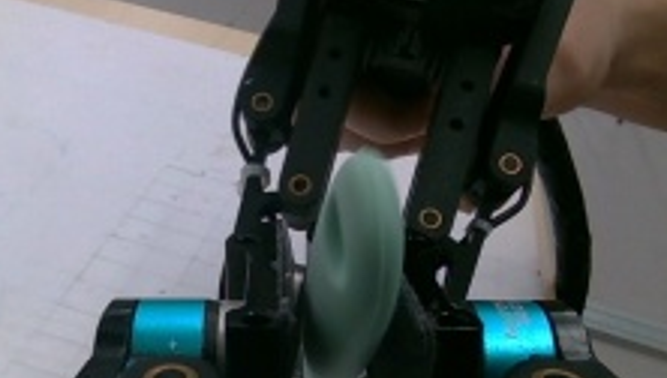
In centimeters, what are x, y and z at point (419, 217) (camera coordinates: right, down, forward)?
(1.9, 0.7, 15.0)

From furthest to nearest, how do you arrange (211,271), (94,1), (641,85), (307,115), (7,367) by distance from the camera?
(94,1)
(211,271)
(641,85)
(7,367)
(307,115)

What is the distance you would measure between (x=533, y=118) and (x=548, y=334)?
9.0cm

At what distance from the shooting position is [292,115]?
6.51 inches

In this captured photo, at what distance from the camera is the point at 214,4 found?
2497 mm

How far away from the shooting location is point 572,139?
211.5 centimetres

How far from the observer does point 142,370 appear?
0.068 meters

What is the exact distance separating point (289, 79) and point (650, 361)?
1.351 metres

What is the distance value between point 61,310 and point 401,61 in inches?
8.20

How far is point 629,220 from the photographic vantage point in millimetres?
1768

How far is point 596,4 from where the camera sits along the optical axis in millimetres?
256

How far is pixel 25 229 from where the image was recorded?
1.101 ft

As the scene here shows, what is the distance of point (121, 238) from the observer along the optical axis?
347 millimetres

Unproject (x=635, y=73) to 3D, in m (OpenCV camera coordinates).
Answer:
(0.119, -0.045, 0.279)

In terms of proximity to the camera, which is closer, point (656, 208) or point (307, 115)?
point (307, 115)

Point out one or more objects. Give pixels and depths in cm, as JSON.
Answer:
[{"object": "close mint-green handle", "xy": [350, 271], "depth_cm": 8.8}]

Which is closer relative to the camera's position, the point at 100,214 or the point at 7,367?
the point at 7,367

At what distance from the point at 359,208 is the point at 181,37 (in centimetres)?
56.4
